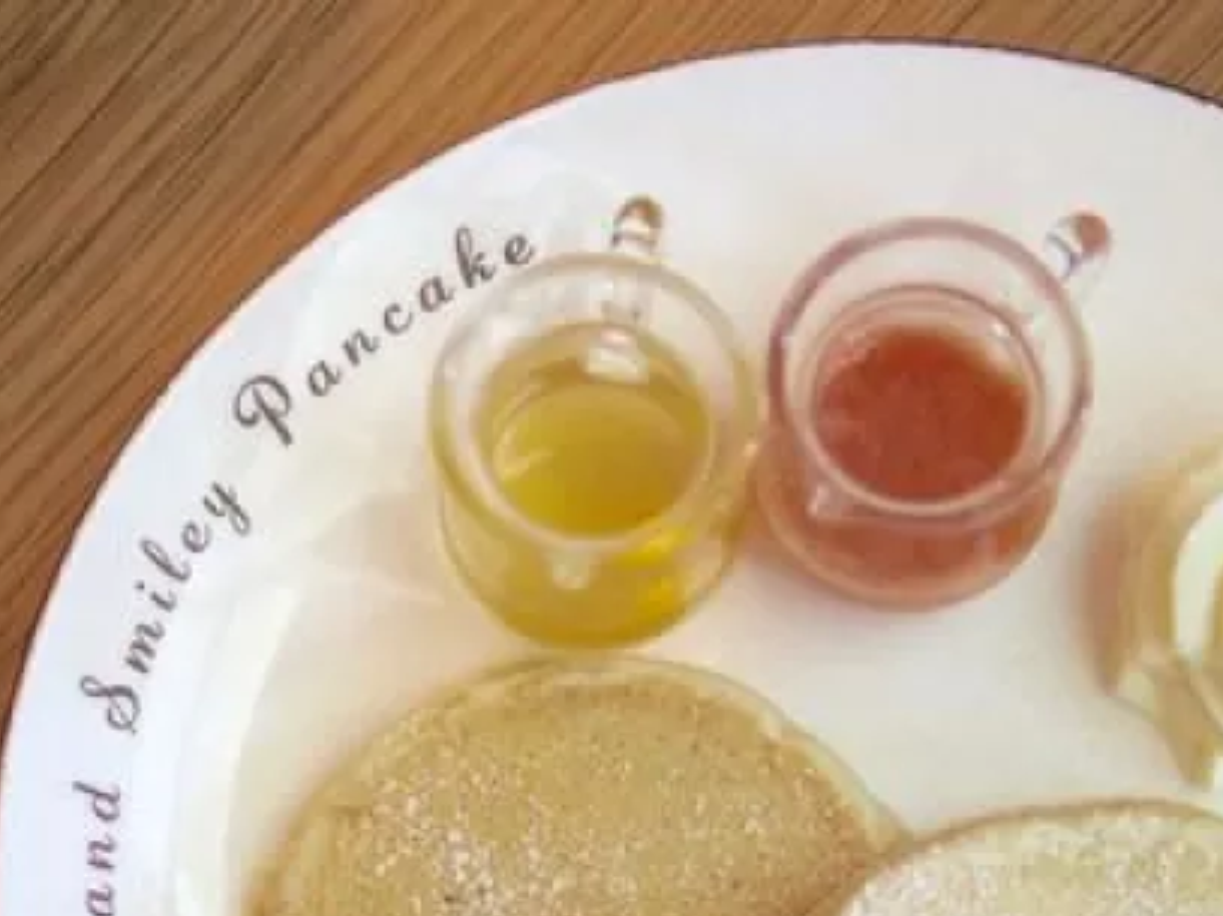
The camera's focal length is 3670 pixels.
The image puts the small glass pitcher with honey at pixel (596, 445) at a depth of 0.546 m.
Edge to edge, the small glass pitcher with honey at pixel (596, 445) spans 0.047 m.
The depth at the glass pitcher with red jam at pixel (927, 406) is 0.541 m.
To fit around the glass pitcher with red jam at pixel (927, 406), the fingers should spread 0.048 m.
